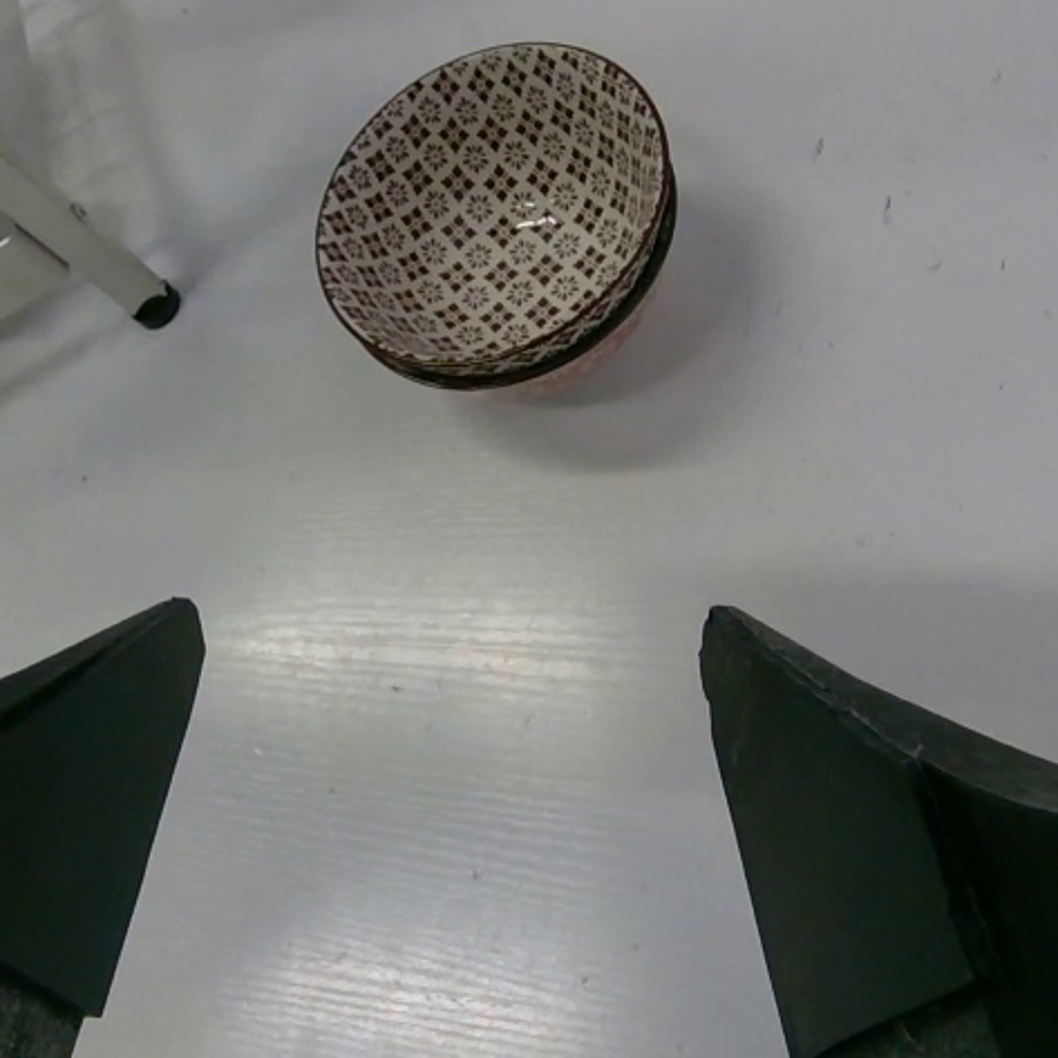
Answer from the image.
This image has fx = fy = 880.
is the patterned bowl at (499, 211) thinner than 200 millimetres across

yes

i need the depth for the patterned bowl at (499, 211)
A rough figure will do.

13 inches

